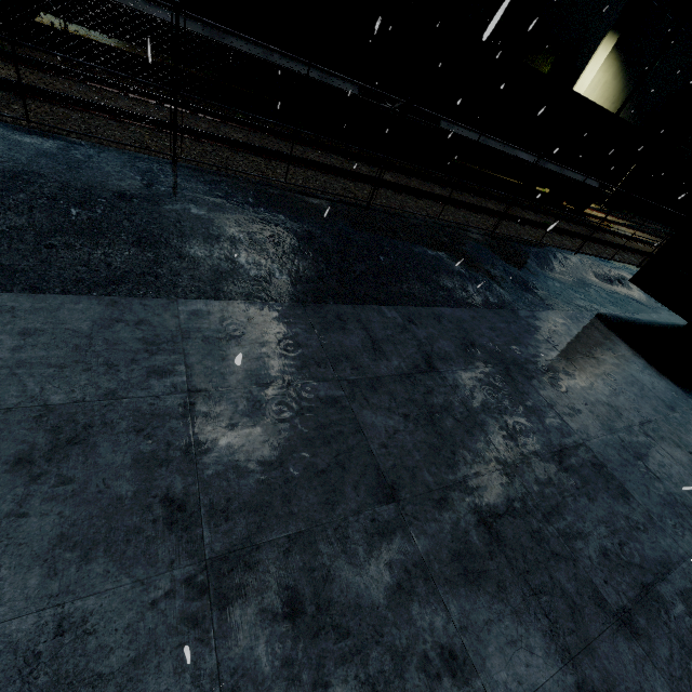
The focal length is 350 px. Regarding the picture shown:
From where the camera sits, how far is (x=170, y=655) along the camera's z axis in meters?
1.69

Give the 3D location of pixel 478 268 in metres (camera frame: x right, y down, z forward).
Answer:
(3.07, -1.79, 8.02)

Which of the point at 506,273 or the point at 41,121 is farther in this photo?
the point at 506,273

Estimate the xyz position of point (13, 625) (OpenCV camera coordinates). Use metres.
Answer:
(-1.53, 1.29, 1.60)

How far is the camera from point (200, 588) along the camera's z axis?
1912mm

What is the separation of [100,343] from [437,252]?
6.63 meters

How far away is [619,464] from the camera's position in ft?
12.9

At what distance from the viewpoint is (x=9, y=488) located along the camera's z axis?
6.44ft

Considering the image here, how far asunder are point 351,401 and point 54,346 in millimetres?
2471

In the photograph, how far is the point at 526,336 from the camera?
558cm

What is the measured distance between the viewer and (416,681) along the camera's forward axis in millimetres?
1922

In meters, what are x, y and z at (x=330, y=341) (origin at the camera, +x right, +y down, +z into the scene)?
(-0.18, -0.05, 3.87)

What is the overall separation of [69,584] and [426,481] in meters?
2.38

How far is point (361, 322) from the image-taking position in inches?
171

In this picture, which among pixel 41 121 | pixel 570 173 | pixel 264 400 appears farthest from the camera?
pixel 570 173

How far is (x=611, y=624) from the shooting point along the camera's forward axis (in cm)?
253

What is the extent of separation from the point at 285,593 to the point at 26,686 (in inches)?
45.4

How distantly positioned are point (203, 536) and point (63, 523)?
75cm

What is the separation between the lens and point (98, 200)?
476 centimetres

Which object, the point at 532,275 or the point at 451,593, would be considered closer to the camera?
the point at 451,593

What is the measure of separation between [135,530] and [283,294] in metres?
3.55

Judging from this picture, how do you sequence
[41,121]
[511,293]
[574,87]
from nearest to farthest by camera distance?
1. [41,121]
2. [511,293]
3. [574,87]
